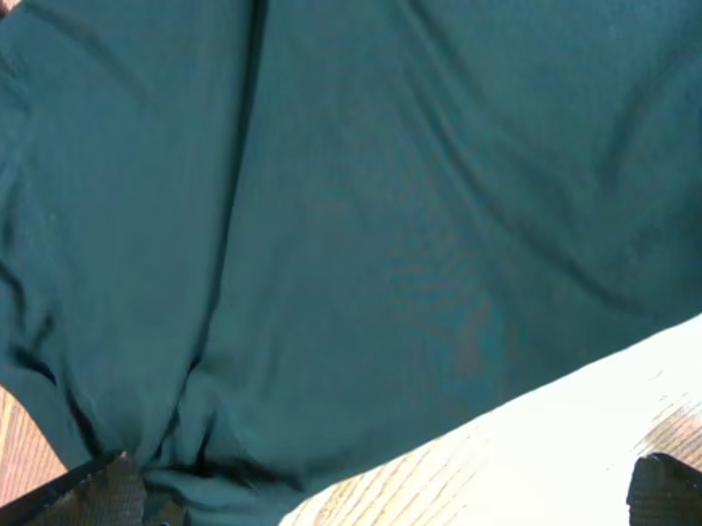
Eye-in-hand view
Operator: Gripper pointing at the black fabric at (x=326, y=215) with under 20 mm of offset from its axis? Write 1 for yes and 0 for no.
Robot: 0
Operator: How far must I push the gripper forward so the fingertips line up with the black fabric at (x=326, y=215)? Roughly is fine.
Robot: 22 cm
